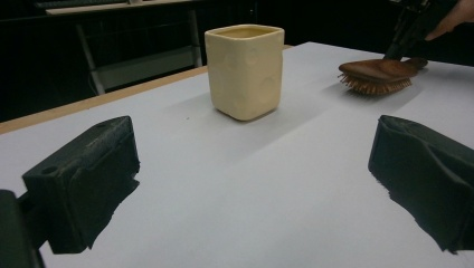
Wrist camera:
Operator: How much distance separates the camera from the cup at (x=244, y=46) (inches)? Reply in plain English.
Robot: Approximately 10.7 inches.
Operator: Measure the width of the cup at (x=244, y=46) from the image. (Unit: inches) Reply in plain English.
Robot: Around 3.8 inches across.
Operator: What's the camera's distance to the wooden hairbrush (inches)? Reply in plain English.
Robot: Close to 14.0 inches.
